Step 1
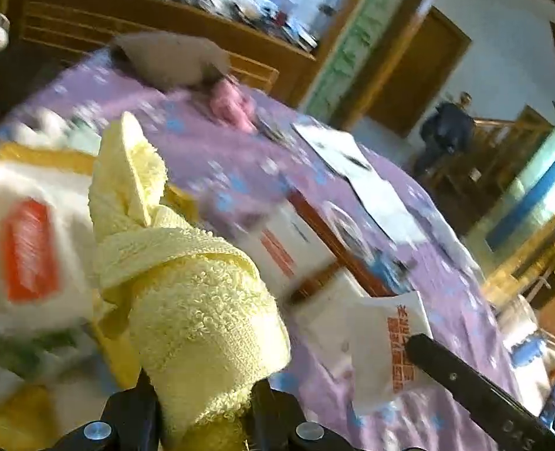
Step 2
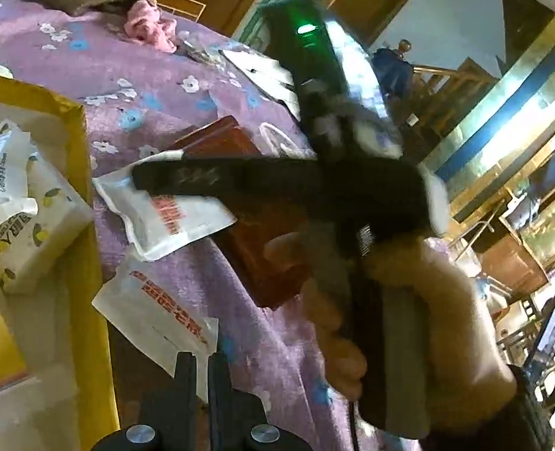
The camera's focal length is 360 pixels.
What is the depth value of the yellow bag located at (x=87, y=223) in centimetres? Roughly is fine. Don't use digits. Fifteen centimetres
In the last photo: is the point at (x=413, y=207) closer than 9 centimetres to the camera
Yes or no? No
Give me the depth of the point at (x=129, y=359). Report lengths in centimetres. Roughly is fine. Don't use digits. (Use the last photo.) Seventeen centimetres
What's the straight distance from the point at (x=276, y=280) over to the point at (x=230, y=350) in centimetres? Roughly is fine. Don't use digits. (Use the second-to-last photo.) Twenty-seven centimetres
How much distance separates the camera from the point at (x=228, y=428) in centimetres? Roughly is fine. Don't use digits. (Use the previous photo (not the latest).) Eight centimetres
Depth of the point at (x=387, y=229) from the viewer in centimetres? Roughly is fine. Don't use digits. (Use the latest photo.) Fourteen centimetres
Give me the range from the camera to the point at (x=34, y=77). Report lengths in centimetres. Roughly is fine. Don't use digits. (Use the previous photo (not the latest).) Ninety-one centimetres
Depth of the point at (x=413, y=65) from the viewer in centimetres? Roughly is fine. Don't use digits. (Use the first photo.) Four hundred twenty-four centimetres
